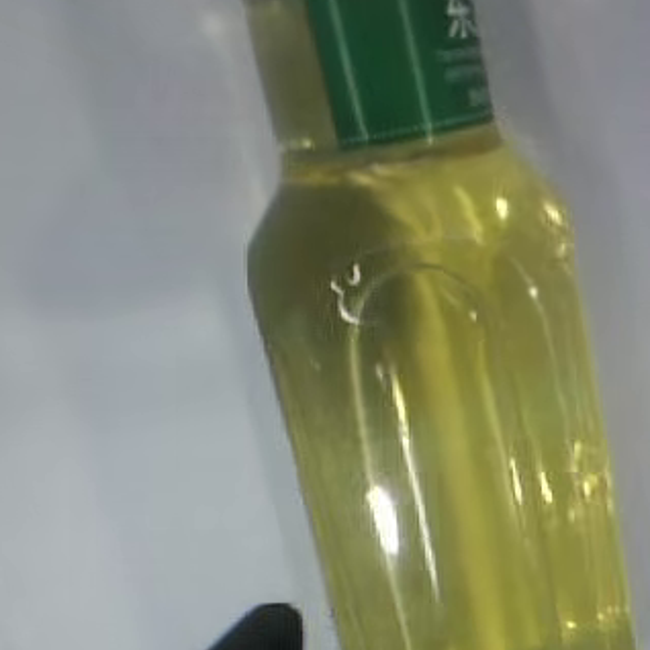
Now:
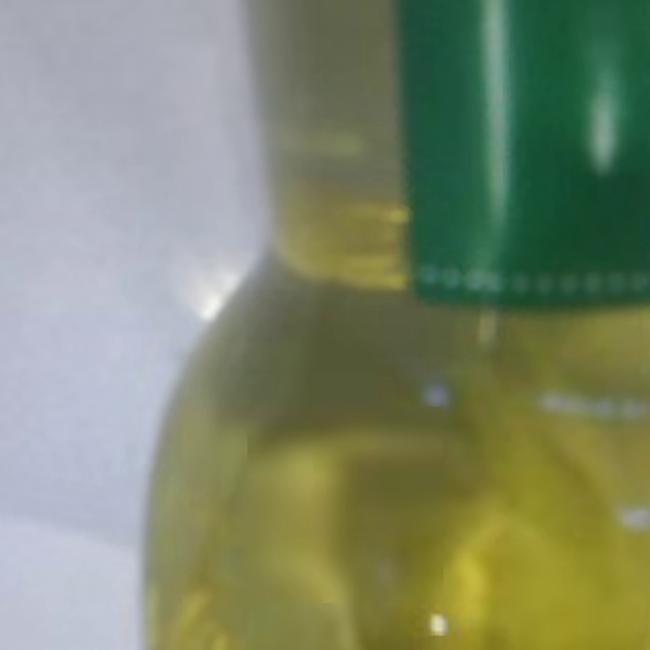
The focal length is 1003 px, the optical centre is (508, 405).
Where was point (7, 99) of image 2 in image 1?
[152, 174]
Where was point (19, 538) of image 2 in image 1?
[149, 433]
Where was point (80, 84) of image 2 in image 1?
[188, 163]
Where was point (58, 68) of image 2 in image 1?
[177, 156]
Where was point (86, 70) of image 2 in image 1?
[191, 156]
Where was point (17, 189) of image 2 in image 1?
[155, 219]
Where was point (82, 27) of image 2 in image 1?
[189, 135]
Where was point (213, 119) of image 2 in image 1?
[251, 175]
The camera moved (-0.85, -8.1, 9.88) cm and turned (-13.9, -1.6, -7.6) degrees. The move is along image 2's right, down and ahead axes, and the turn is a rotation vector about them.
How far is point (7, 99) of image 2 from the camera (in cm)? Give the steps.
In image 1: (152, 174)
Lens distortion: small
Without the rotation = (152, 174) rotated by (13.9, 1.6, 7.6) degrees = (204, -148)
Parallax in y = -148 - 99 = -247 px
Pixels from centre = -148 - 405 = -553 px
Depth = (focal length · move down - pixels from centre · move ahead) / parallax = (1003 · (-8.1) - (-553) · 9.88) / (-247) = (-8124.3 - (-5463.64)) / (-247) = -2660.66 / (-247) = 10.8 cm
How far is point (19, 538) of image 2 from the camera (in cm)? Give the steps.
In image 1: (149, 433)
Lens distortion: small
Without the rotation = (149, 433) rotated by (13.9, 1.6, 7.6) degrees = (186, 140)
Parallax in y = 140 - 538 = -398 px
Pixels from centre = 140 - 405 = -265 px
Depth = (focal length · move down - pixels from centre · move ahead) / parallax = (1003 · (-8.1) - (-265) · 9.88) / (-398) = (-8124.3 - (-2618.2)) / (-398) = -5506.1 / (-398) = 13.8 cm
